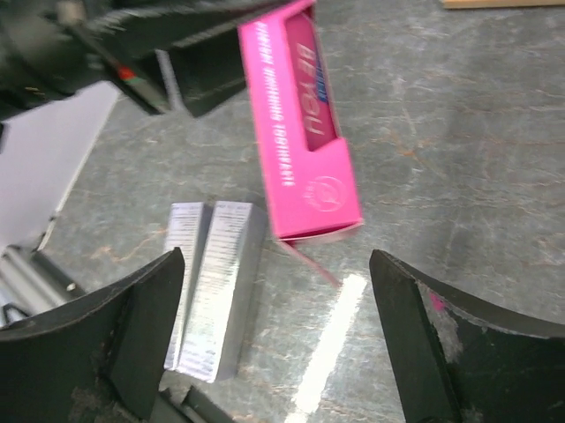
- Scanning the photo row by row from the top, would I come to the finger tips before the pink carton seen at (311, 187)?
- no
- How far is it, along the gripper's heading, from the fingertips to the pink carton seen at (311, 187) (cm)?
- 0.8 cm
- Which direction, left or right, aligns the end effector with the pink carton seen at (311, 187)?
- right
